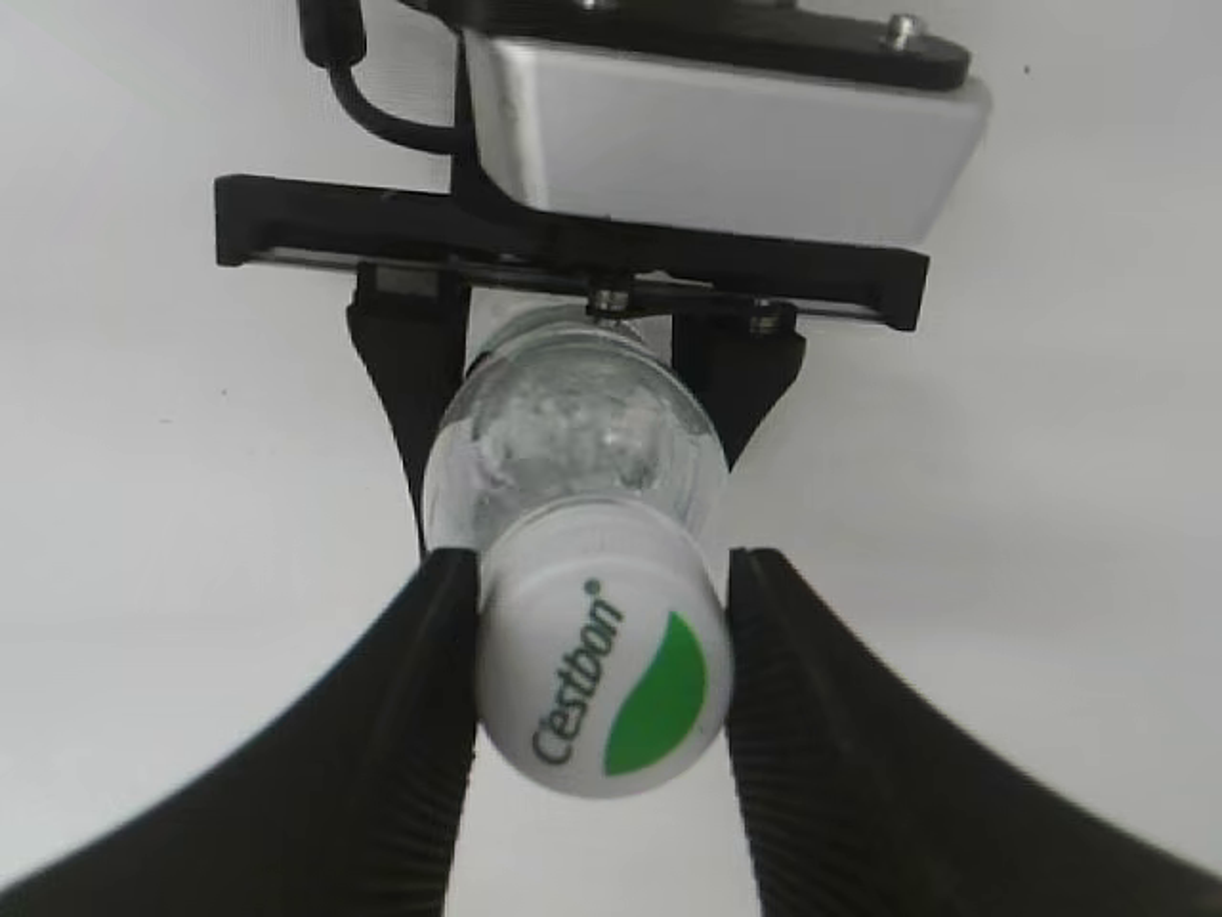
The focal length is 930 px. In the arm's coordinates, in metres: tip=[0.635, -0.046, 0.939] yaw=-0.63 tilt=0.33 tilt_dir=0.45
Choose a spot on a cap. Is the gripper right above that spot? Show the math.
Cap: pixel (608, 663)
Spot straight below the gripper: (606, 620)
Error right in the picture ≈ -0.004 m
Error up in the picture ≈ 0.003 m
Picture right, in the arm's axes = (cos(yaw), sin(yaw)) = (cos(-0.63), sin(-0.63)) = (0.808, -0.589)
Picture up, in the arm's axes = (-sin(yaw), cos(yaw)) = (0.589, 0.808)
Move = error right × picture right + error up × picture up = -0.004 × (0.808, -0.589) + 0.003 × (0.589, 0.808) = (-0.001, 0.005) m
New position = tip + move = (0.635, -0.046) + (-0.001, 0.005) = (0.634, -0.041) m
Distance to move = √((-0.001)² + 0.005²) = 0.005 m
Lined up (within 0.02 m)? 0.005 < 0.02, so yes
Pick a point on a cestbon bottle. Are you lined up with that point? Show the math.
Cestbon bottle: pixel (575, 438)
Spot straight below the gripper: (606, 620)
Error right in the picture ≈ 0.001 m
Error up in the picture ≈ 0.018 m
Picture right, in the arm's axes = (cos(yaw), sin(yaw)) = (cos(-0.63), sin(-0.63)) = (0.808, -0.589)
Picture up, in the arm's axes = (-sin(yaw), cos(yaw)) = (0.589, 0.808)
Move = error right × picture right + error up × picture up = 0.001 × (0.808, -0.589) + 0.018 × (0.589, 0.808) = (0.011, 0.014) m
New position = tip + move = (0.635, -0.046) + (0.011, 0.014) = (0.646, -0.032) m
Distance to move = √(0.011² + 0.014²) = 0.018 m
Lined up (within 0.02 m)? 0.018 < 0.02, so yes
